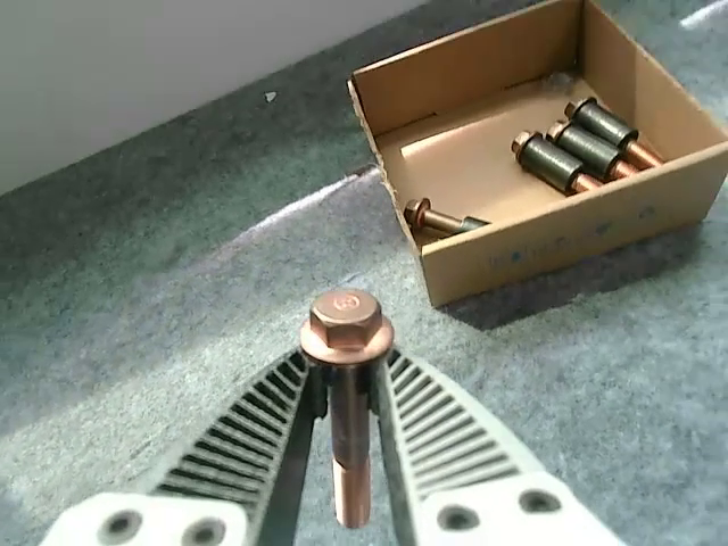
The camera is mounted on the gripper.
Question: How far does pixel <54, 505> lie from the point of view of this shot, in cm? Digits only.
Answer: 26.7

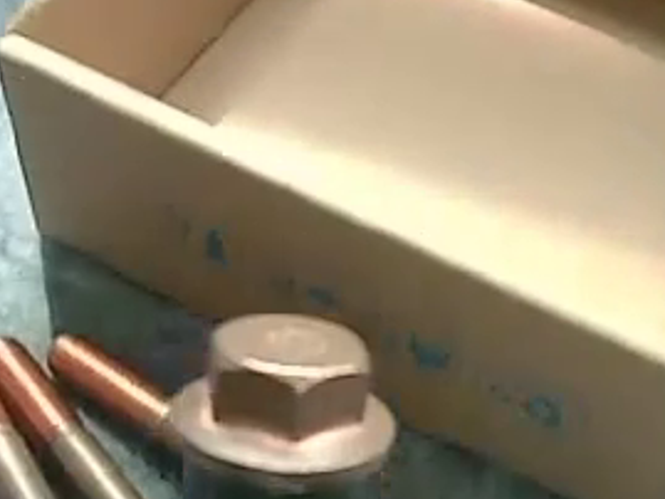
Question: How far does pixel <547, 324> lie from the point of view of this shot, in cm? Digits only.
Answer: 17.9

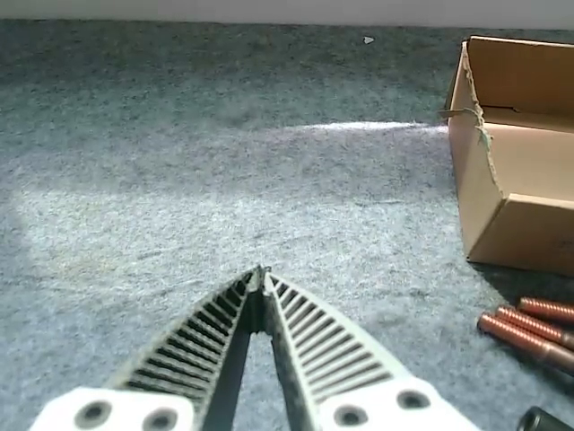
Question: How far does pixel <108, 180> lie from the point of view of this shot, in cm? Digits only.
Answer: 26.2

